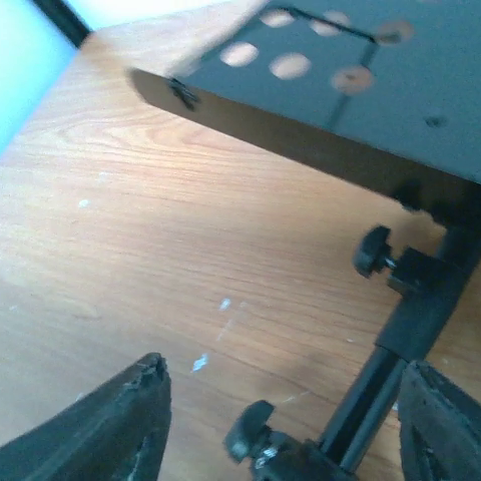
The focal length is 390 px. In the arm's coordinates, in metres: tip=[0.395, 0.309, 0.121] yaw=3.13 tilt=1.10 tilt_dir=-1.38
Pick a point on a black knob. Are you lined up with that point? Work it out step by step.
Black knob: at (372, 258)
Going straight down, the gripper lands at: (363, 419)
Gap right in the picture ≈ 0.013 m
Gap up in the picture ≈ 0.068 m
Picture right, in the arm's axes = (cos(yaw), sin(yaw)) = (cos(3.13), sin(3.13)) = (-1.000, 0.012)
Picture up, in the arm's axes = (-sin(yaw), cos(yaw)) = (-0.012, -1.000)
Move = gap right × picture right + gap up × picture up = 0.013 × (-1.000, 0.012) + 0.068 × (-0.012, -1.000) = (-0.014, -0.068) m
Target = tip + move = (0.395, 0.309) + (-0.014, -0.068) = (0.381, 0.241) m
Length of the move = √((-0.014)² + (-0.068)²) = 0.069 m
Lined up (within 0.02 m)? 0.069 ≥ 0.02, so no
